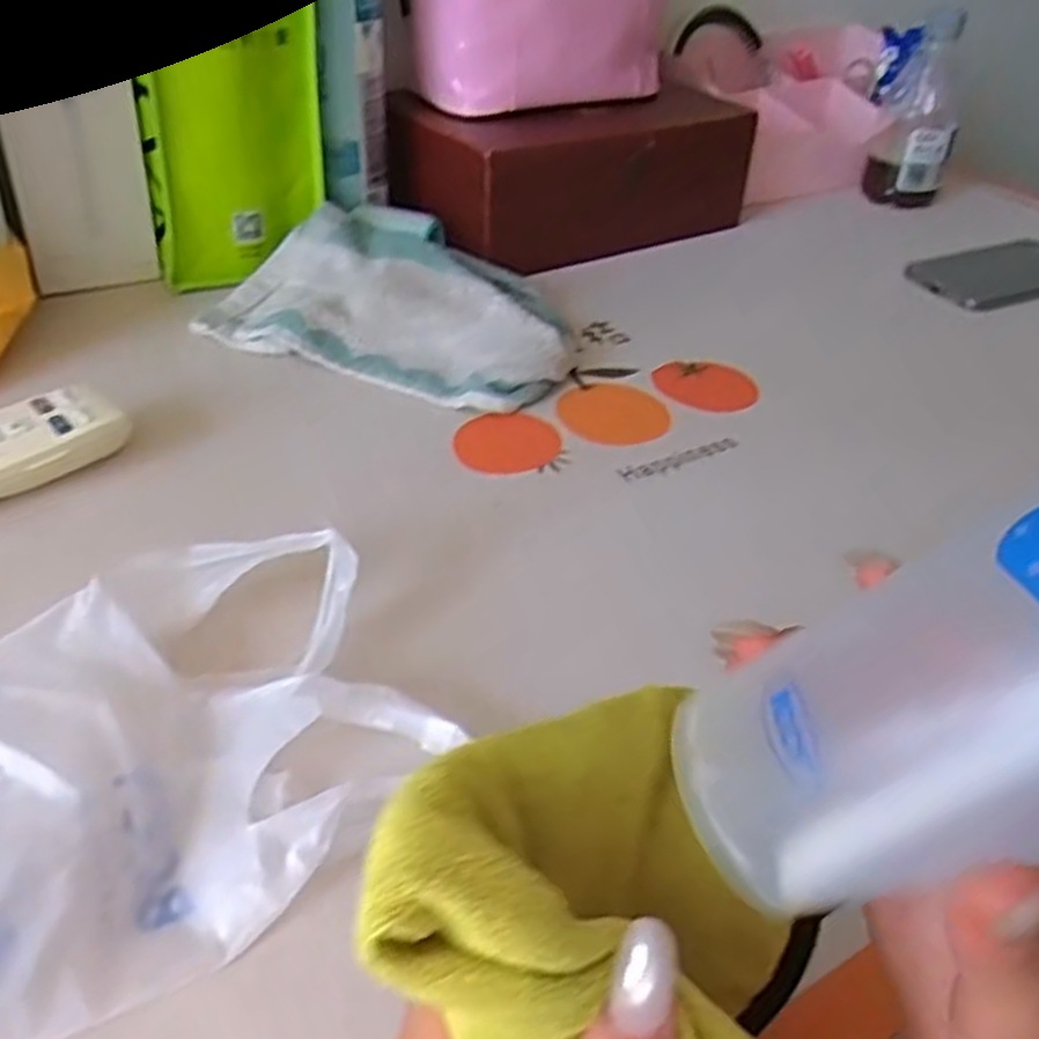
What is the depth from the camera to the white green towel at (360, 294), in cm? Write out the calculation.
Opposite edges: (250, 275), (573, 362)
Physical size across the line of sight ≈ 21.6 cm
Size in the image = √((573 − 250)² + (362 − 275)²) = 335 px
Focal length ≈ 920 px
Depth = focal length × physical size / size in the image = 920 × 21.6 / 335 = 59.3 cm
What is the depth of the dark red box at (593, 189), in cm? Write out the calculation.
Opposite edges: (389, 183), (747, 173)
Physical size across the line of sight ≈ 27.7 cm
Size in the image = √((747 − 389)² + (183 − 173)²) = 358 px
Depth = focal length × physical size / size in the image = 920 × 27.7 / 358 = 71.2 cm
